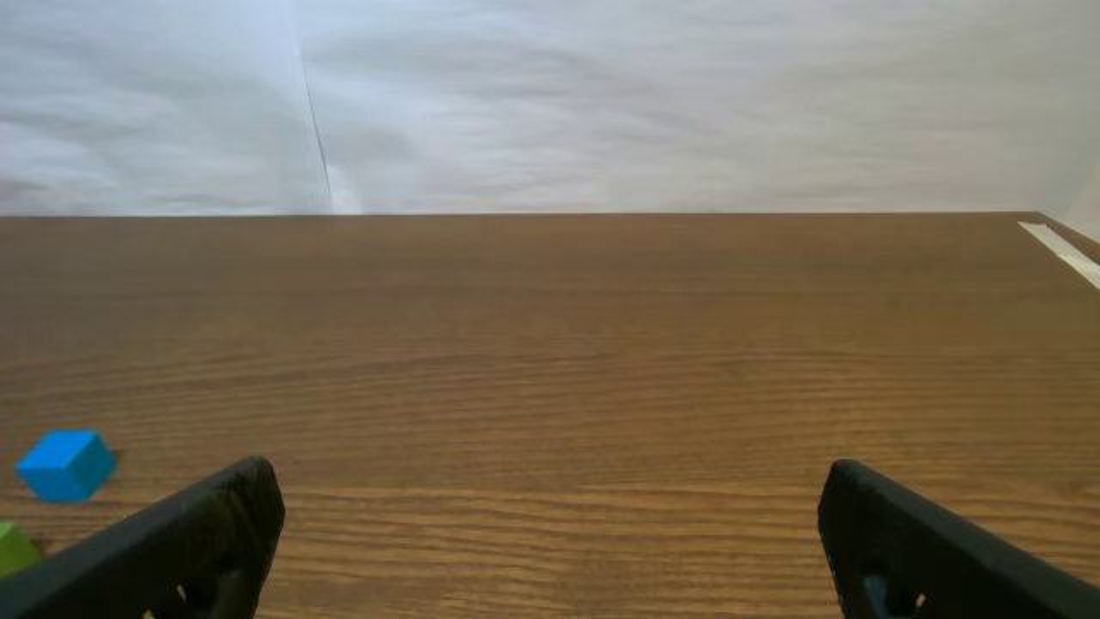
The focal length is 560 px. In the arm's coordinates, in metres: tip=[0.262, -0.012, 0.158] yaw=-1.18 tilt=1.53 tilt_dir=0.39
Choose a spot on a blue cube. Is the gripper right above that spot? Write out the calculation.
Blue cube: at (66, 466)
Spot straight below the gripper: below the image
Gap right in the image ≈ -0.258 m
Gap up in the image ≈ 0.138 m
Image right, in the arm's axes = (cos(yaw), sin(yaw)) = (cos(-1.18), sin(-1.18)) = (0.381, -0.925)
Image up, in the arm's axes = (-sin(yaw), cos(yaw)) = (0.925, 0.381)
Move = gap right · image right + gap up · image up = -0.258 · (0.381, -0.925) + 0.138 · (0.925, 0.381) = (0.029, 0.291) m
New position = tip + move = (0.262, -0.012) + (0.029, 0.291) = (0.291, 0.279) m
Length of the move = √(0.029² + 0.291²) = 0.292 m
Lined up (within 0.02 m)? 0.292 ≥ 0.02, so no
